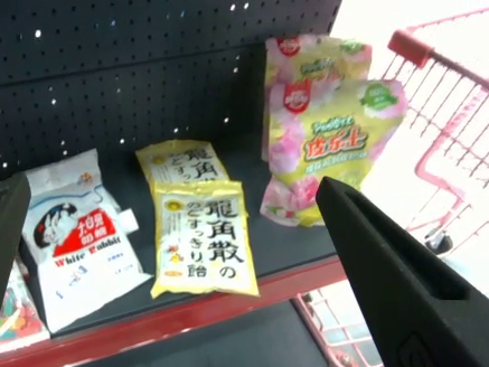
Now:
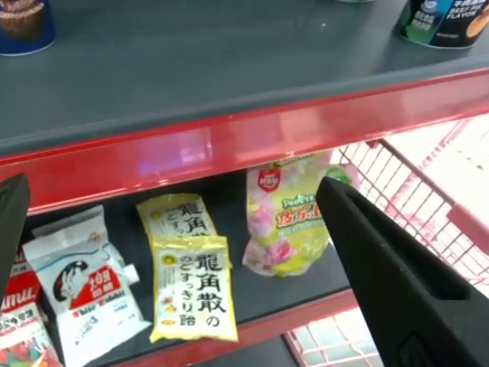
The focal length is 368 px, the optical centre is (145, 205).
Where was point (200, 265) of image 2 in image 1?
[211, 211]
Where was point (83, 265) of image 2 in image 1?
[71, 208]
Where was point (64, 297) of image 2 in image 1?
[47, 242]
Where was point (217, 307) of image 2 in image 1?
[233, 256]
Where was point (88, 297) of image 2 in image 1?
[77, 243]
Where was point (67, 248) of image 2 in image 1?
[53, 191]
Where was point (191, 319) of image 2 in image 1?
[202, 270]
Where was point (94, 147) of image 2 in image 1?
out of view
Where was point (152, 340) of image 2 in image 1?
[154, 295]
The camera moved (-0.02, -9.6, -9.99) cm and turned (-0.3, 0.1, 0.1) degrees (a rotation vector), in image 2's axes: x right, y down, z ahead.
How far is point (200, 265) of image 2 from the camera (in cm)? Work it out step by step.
Match in image 1: (211, 211)
Lens distortion: small
Without the rotation = (211, 211) rotated by (0.3, -0.1, -0.1) degrees = (210, 209)
Parallax in y = 209 - 265 = -56 px
Pixels from centre = 209 - 205 = 4 px
Depth = (focal length × move down - pixels from centre × move ahead) / parallax = (368 × (-9.6) - 4 × (-9.99)) / (-56) = (-3532.8 - (-39.96)) / (-56) = -3492.84 / (-56) = 62.4 cm
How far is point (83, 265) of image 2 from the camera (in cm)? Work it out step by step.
Match in image 1: (71, 208)
Lens distortion: small
Without the rotation = (71, 208) rotated by (0.3, -0.1, -0.1) degrees = (70, 206)
Parallax in y = 206 - 265 = -59 px
Pixels from centre = 206 - 205 = 1 px
Depth = (focal length × move down - pixels from centre × move ahead) / parallax = (368 × (-9.6) - 1 × (-9.99)) / (-59) = (-3532.8 - (-9.99)) / (-59) = -3522.81 / (-59) = 59.7 cm
